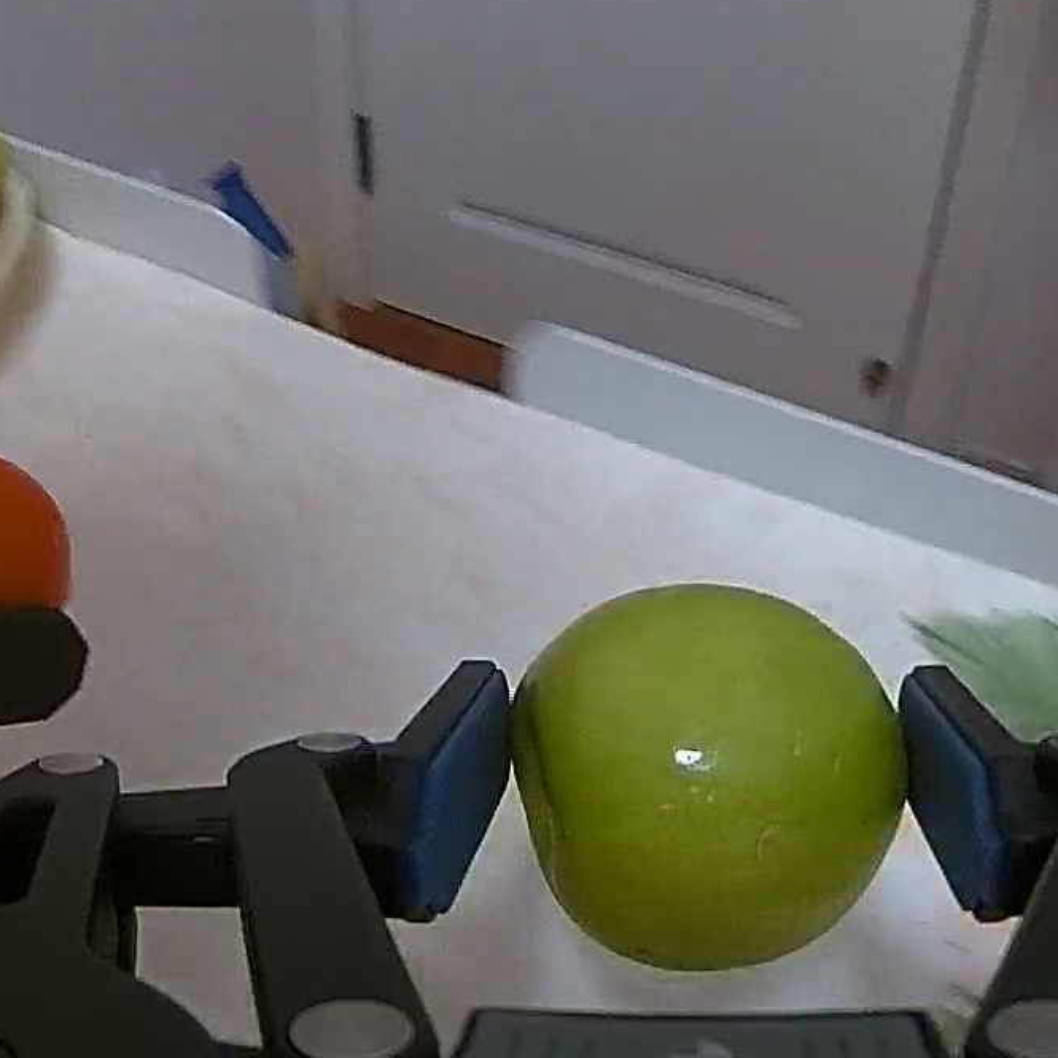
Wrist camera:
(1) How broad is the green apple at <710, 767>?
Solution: 4.3 centimeters
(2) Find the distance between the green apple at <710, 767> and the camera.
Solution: 11.8 centimeters
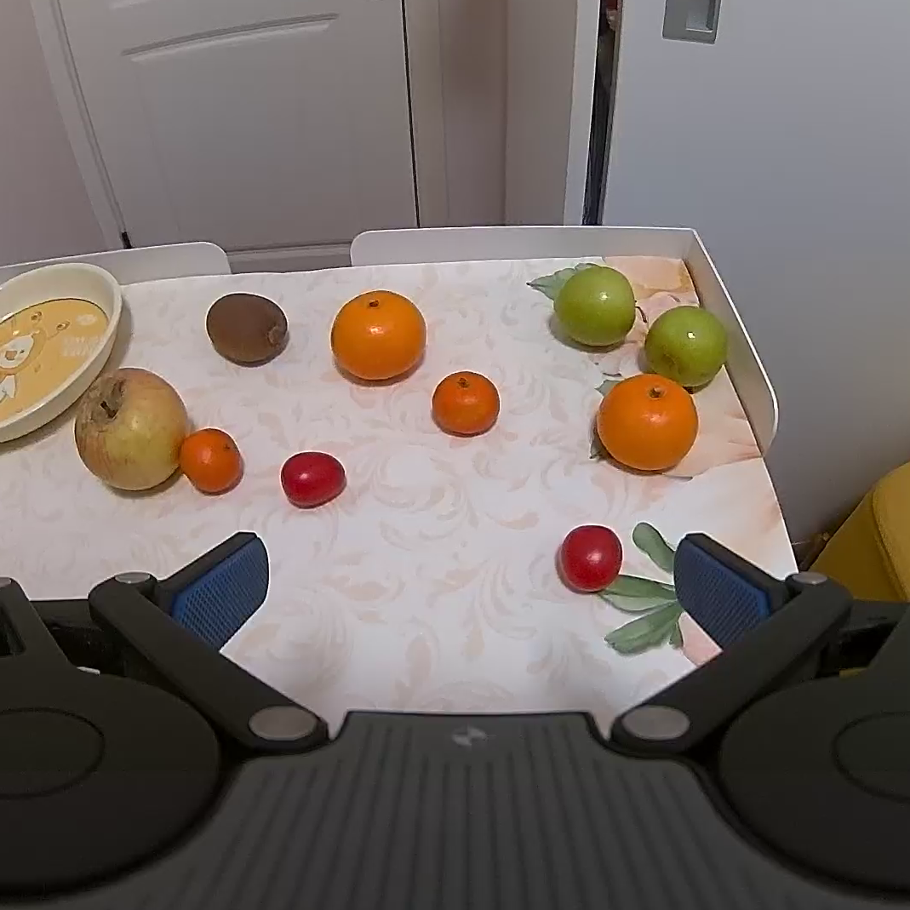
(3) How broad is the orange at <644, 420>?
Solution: 5.7 centimeters
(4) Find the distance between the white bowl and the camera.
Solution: 47.3 centimeters
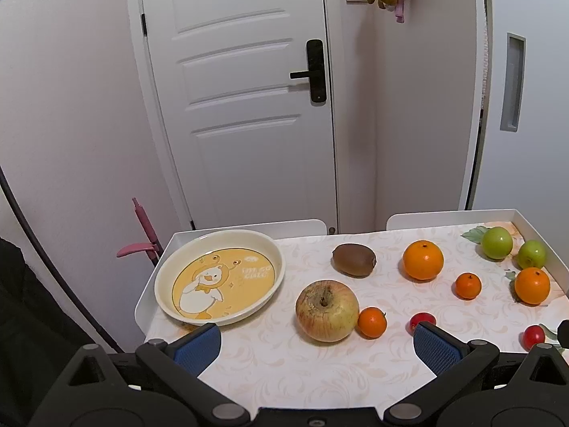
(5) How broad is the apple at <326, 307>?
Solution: 7.5 centimeters
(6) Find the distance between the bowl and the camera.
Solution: 45.5 centimeters
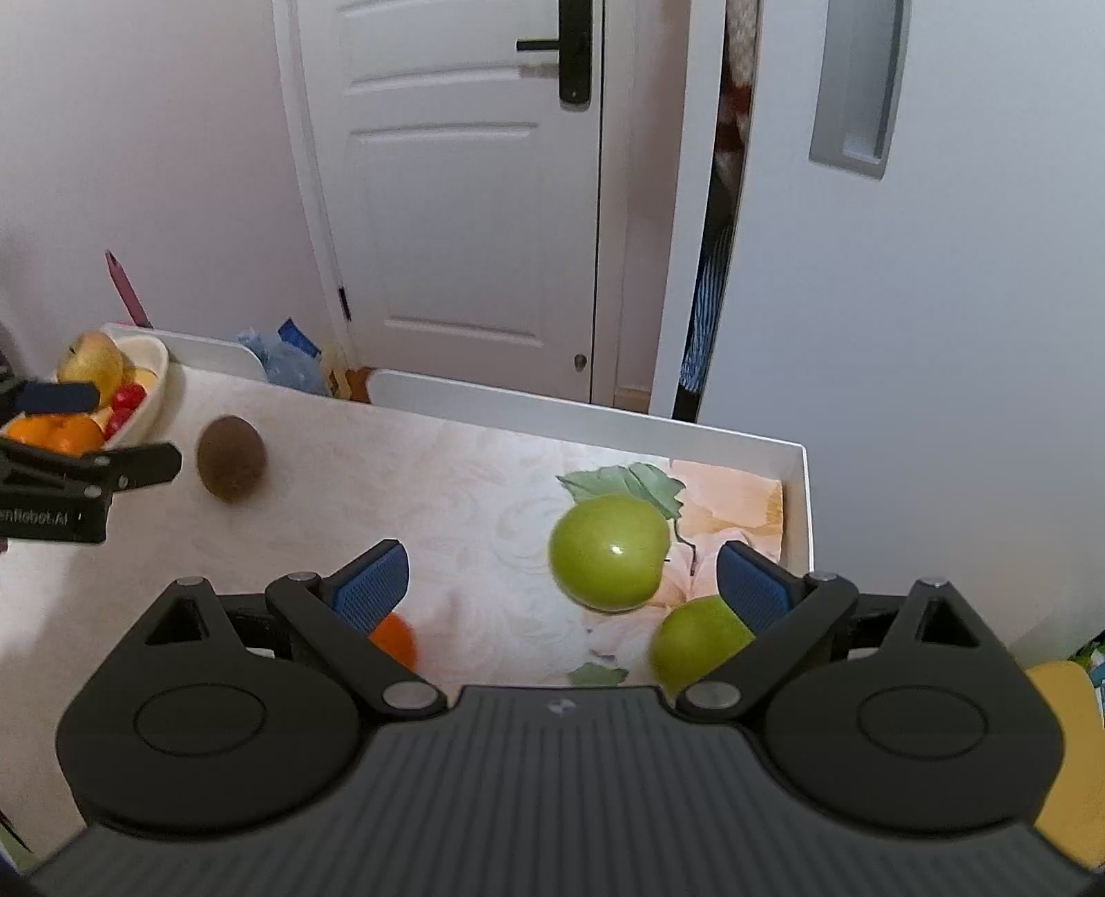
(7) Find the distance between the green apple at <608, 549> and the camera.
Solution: 21.2 centimeters
